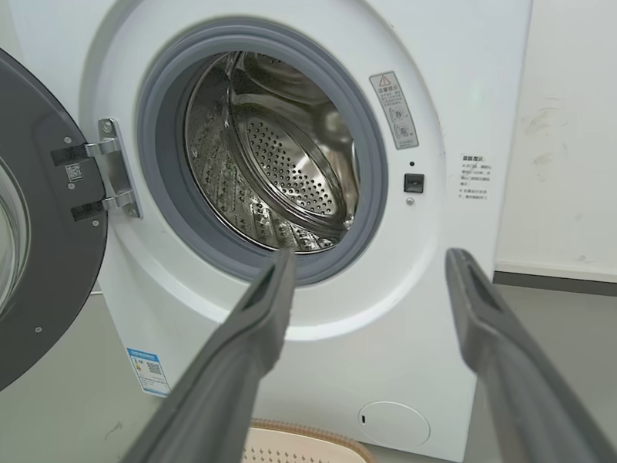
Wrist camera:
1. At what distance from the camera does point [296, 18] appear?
Point [296, 18] has a depth from the camera of 15.8 inches.
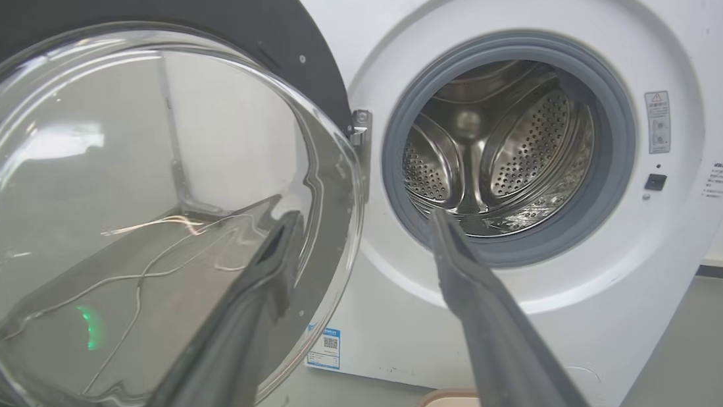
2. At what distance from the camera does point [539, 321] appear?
Point [539, 321] has a depth from the camera of 20.4 inches.
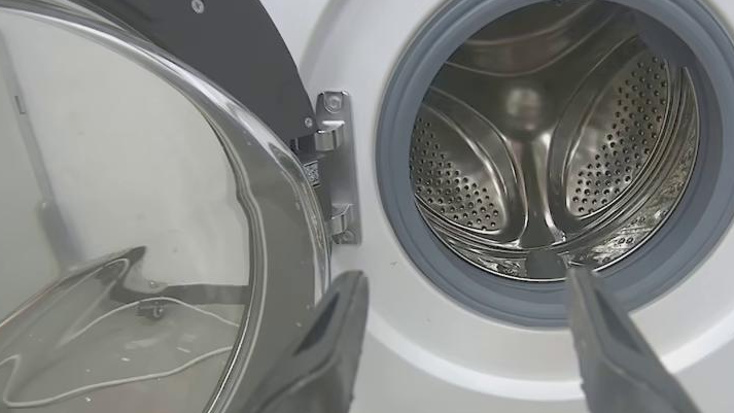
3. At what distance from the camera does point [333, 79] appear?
Point [333, 79] has a depth from the camera of 18.2 inches.
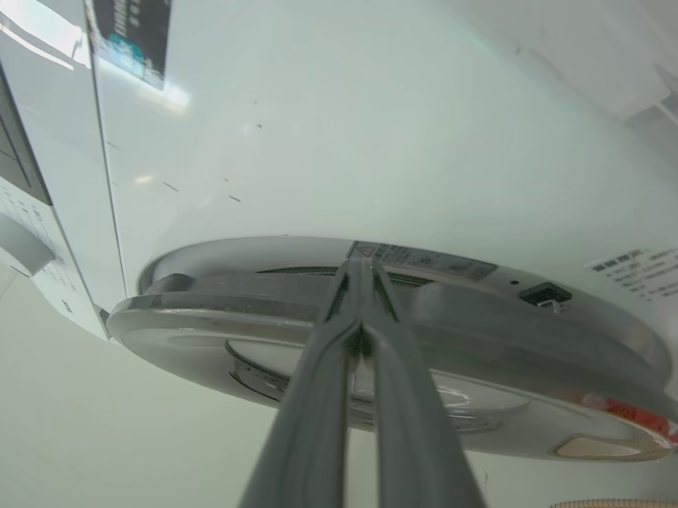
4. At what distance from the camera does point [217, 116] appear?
Point [217, 116] has a depth from the camera of 5.2 inches.
